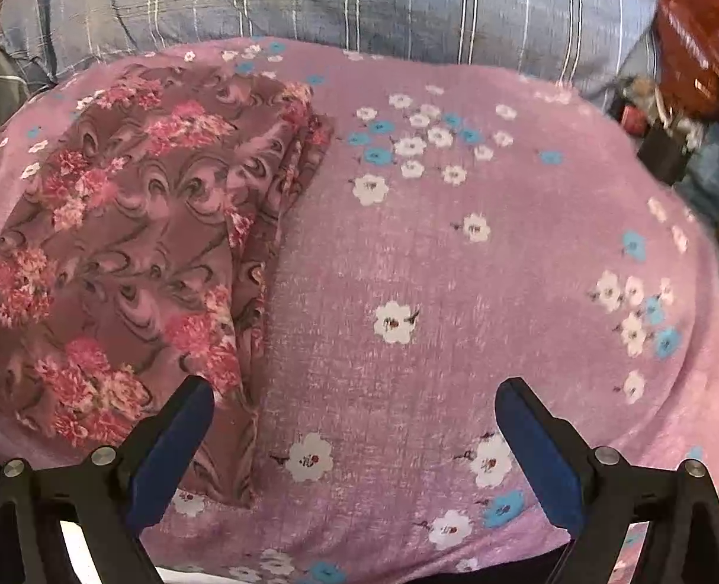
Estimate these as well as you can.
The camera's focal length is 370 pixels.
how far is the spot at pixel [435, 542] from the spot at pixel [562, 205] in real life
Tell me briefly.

About 225 mm apart.

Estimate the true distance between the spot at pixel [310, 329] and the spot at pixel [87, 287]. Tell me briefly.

Approximately 114 mm.

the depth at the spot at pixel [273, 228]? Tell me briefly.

Roughly 186 mm from the viewpoint.

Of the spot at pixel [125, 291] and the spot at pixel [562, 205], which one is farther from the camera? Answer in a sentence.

I think the spot at pixel [562, 205].

